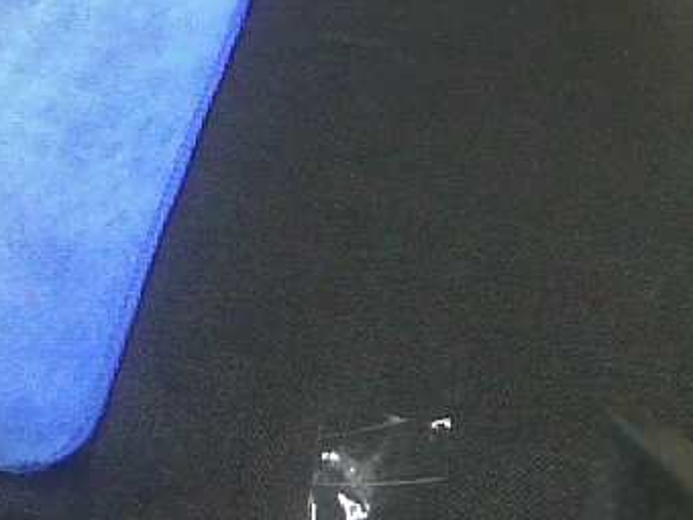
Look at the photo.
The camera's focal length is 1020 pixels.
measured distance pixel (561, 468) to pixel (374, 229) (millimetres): 113
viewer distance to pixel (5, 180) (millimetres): 406
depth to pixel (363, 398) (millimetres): 364
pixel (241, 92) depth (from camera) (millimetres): 436
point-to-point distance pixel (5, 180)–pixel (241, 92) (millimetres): 106
